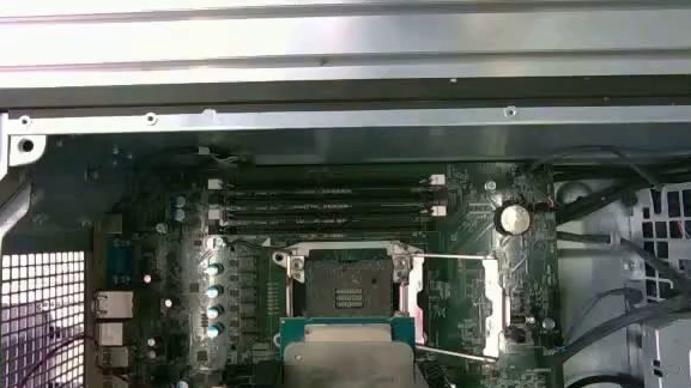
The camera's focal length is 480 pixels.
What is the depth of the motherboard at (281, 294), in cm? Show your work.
Actual span ≈ 30.1 cm
Edge pixels: (96, 293), (558, 296)
Apparent span = √((558 - 96)² + (296 - 293)²) = 462 px
Depth = focal length × actual span / apparent span = 480 × 30.1 / 462 = 31.3 cm
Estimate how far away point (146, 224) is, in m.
0.330
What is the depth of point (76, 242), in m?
0.281
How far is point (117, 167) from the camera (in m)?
0.275
